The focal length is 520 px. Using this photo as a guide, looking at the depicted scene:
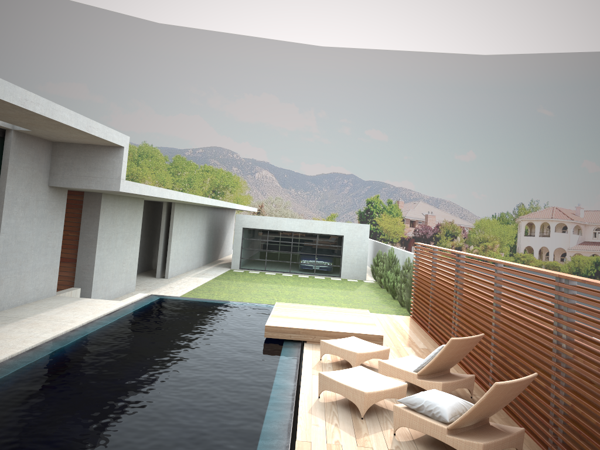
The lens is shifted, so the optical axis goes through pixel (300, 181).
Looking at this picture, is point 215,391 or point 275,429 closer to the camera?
point 275,429

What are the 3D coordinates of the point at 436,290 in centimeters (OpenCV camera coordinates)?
(271, 216, 1030)

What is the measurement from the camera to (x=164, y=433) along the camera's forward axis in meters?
4.82

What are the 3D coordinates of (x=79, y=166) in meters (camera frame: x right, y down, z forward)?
(-4.54, -0.31, 10.65)

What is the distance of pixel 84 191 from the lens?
13386 millimetres

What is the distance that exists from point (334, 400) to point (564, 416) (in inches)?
95.7

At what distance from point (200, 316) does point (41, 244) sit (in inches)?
141

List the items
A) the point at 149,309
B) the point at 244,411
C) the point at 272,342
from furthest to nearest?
the point at 149,309
the point at 272,342
the point at 244,411

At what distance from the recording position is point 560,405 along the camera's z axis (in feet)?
15.8

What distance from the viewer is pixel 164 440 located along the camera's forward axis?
465 centimetres

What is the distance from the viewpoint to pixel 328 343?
764 centimetres

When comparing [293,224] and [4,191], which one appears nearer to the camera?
[4,191]

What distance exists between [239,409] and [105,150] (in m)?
6.84

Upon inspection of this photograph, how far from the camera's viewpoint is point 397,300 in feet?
63.0

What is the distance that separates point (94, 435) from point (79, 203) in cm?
994

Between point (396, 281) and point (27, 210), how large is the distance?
13433 mm

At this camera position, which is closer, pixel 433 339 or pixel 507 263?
pixel 507 263

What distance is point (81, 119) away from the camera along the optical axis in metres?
8.65

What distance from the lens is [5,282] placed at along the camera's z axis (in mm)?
9415

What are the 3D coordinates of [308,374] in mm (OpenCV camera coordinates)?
(114, 2601, 6971)

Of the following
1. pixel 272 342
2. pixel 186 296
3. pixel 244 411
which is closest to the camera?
pixel 244 411

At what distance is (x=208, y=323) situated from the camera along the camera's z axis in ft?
31.8

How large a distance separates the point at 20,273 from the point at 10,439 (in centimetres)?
615
